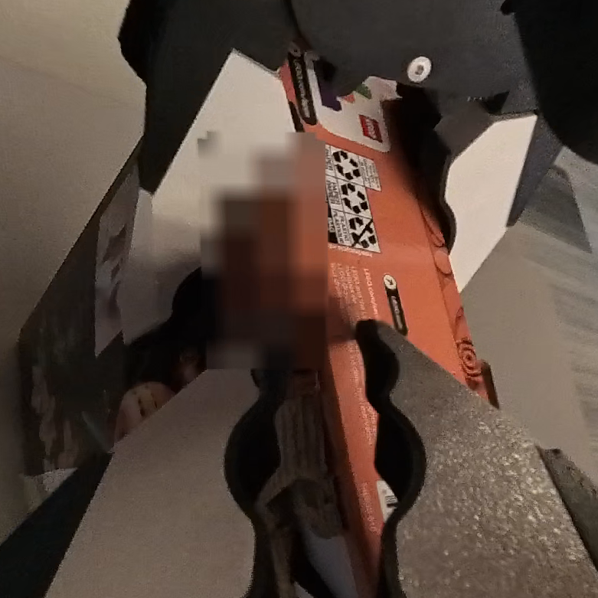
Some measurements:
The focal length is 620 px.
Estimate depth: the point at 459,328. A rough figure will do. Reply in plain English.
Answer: The point at 459,328 lies at roughly 0.18m from the camera.
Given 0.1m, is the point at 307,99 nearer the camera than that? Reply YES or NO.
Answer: NO.
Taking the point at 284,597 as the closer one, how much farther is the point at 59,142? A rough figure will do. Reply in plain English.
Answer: The extra depth of the point at 59,142 over the point at 284,597 is 0.32m.
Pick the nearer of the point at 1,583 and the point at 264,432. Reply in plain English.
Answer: Of the point at 264,432 and the point at 1,583, the one nearer the lens is the point at 1,583.
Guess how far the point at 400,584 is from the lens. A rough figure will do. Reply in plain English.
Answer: From the lens, the point at 400,584 is about 0.07m away.
